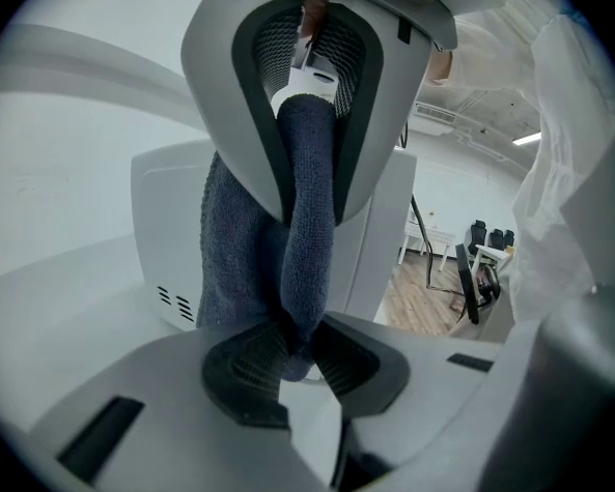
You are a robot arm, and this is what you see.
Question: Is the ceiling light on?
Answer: Yes, a bright white ceiling light is glowing on the right.

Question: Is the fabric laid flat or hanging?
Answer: The fabric is hanging in folds, not laid flat.

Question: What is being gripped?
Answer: A dark blue cloth

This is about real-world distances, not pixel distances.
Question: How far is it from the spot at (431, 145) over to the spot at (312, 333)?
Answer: 15.3 feet

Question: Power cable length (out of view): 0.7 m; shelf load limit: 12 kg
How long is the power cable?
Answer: 0.7 m

